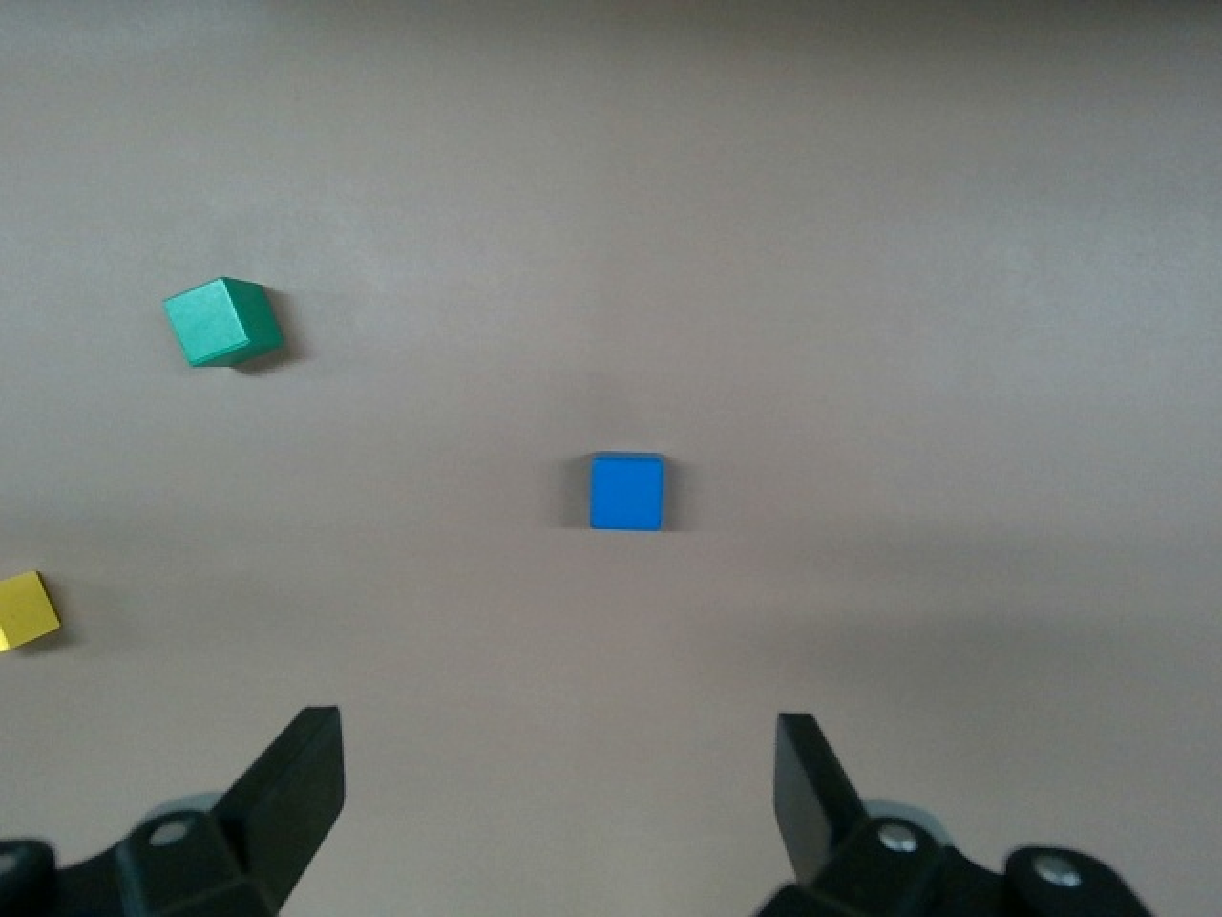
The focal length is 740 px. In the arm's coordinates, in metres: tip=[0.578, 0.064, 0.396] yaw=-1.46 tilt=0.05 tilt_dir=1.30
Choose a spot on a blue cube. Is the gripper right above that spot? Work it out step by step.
Blue cube: at (629, 490)
Where the gripper would land: (621, 499)
Error right in the image ≈ 0.006 m
Error up in the image ≈ 0.006 m
Image right, in the arm's axes = (cos(yaw), sin(yaw)) = (cos(-1.46), sin(-1.46)) = (0.111, -0.994)
Image up, in the arm's axes = (-sin(yaw), cos(yaw)) = (0.994, 0.111)
Move = error right * image right + error up * image up = 0.006 * (0.111, -0.994) + 0.006 * (0.994, 0.111) = (0.007, -0.005) m
Target = tip + move = (0.578, 0.064) + (0.007, -0.005) = (0.585, 0.059) m
Distance to move = sqrt(0.007^2 + (-0.005)^2) = 0.009 m
Lined up (within 0.02 m)? 0.009 < 0.02, so yes
